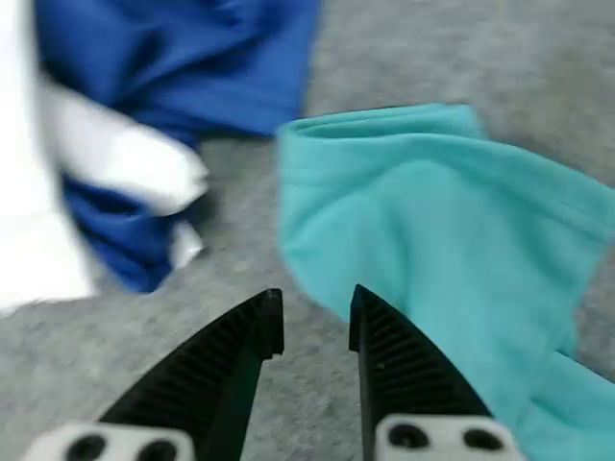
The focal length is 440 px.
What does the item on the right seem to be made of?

Soft fabric

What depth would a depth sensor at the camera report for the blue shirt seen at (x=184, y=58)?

140 millimeters.

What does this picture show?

Two black gripper fingers point toward a folded teal cloth on a speckled grey surface, with crumpled blue and white fabric at the upper left.

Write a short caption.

A black two-fingered gripper above teal, blue and white fabrics on a grey surface.

